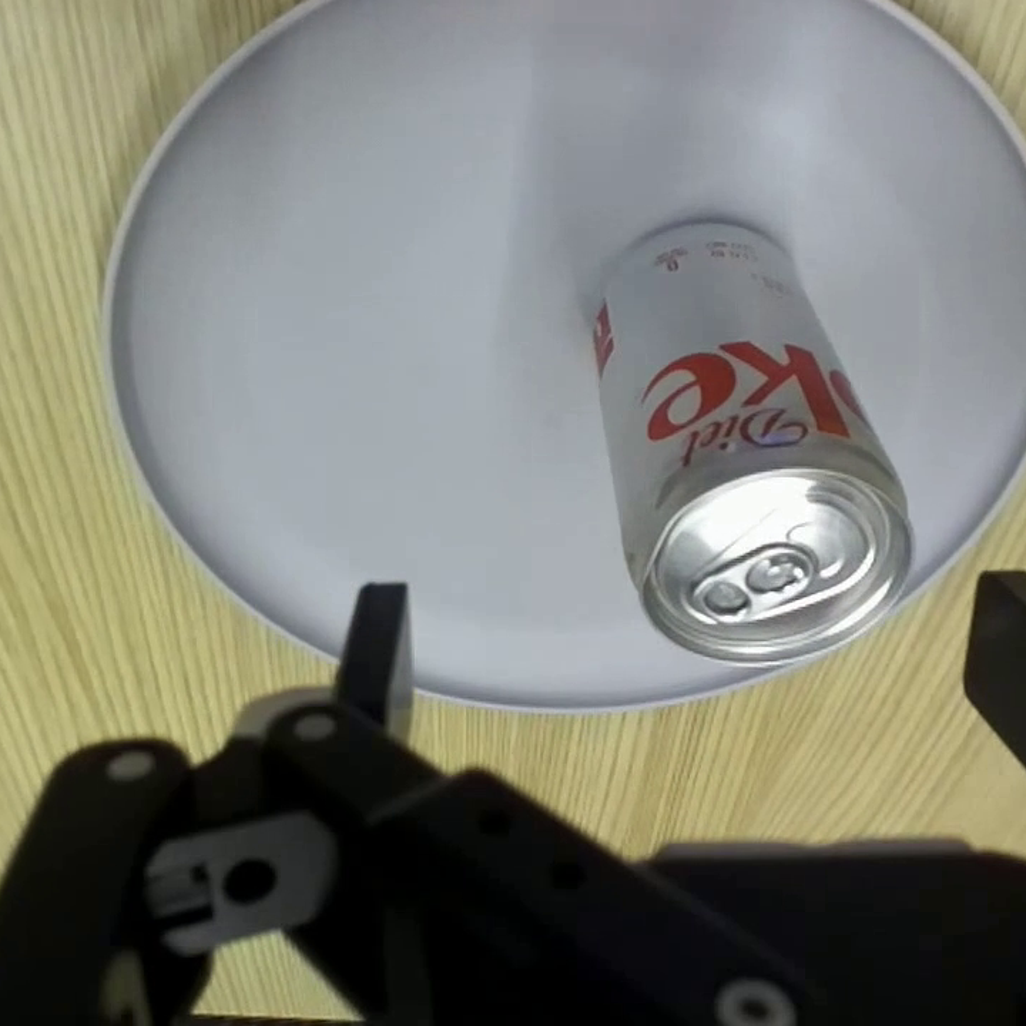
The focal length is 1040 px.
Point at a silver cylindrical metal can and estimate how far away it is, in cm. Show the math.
Pixel: (750, 429)
Endpoints: (613, 486), (856, 396)
Span in pixels = √((856 − 613)² + (486 − 396)²) = 259 px
True span ≈ 5.3 cm
Distance = focal length × true span ÷ span in pixels = 1040 × 5.3 ÷ 259 = 21.3 cm
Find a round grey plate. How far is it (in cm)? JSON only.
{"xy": [344, 356], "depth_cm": 30.1}
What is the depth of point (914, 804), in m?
0.45
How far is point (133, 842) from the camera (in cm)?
9.3
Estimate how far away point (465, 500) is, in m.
0.34
